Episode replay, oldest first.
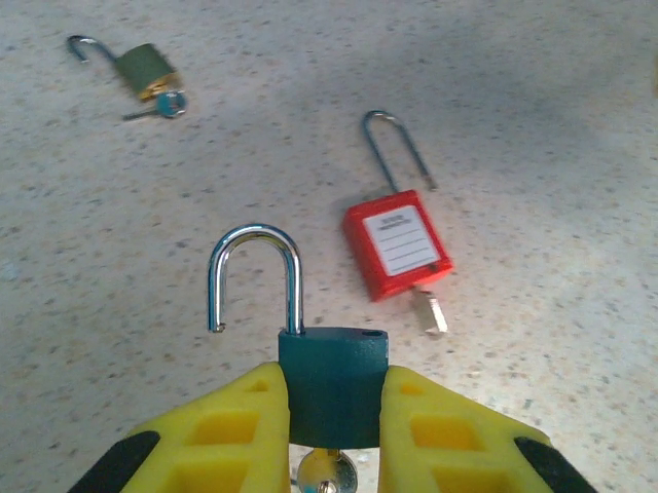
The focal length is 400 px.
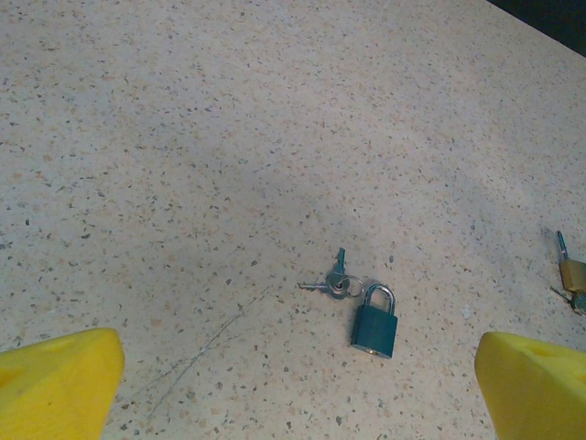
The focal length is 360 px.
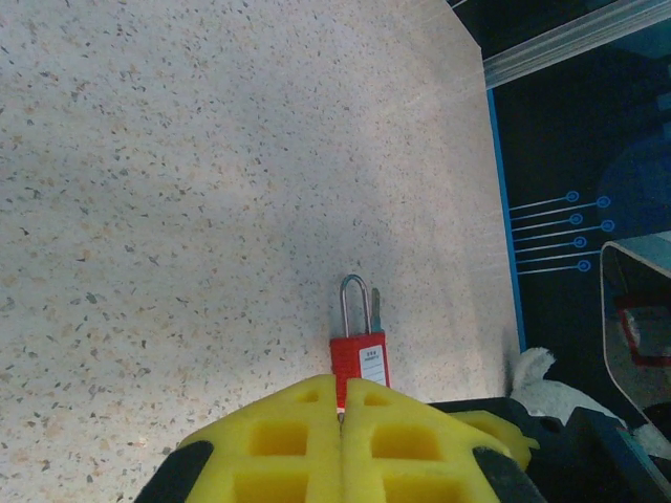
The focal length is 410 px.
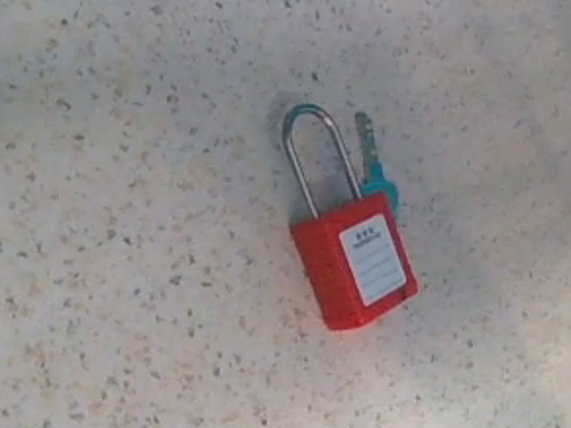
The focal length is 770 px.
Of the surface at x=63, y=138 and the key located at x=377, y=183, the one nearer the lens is the surface at x=63, y=138.
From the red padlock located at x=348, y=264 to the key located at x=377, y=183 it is 0.056 m.
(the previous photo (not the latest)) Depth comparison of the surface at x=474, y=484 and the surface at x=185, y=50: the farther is the surface at x=185, y=50.
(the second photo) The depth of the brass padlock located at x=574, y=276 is 0.279 m.
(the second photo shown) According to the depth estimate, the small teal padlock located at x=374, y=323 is 0.209 m from the camera.
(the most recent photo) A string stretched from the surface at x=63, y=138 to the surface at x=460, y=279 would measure 0.195 m.
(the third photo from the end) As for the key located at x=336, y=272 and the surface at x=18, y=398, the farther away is the key located at x=336, y=272.
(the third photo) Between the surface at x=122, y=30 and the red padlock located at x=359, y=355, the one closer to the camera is the surface at x=122, y=30.
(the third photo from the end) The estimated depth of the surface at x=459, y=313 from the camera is 0.242 m.
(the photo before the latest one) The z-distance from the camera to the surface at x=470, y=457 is 0.059 m.
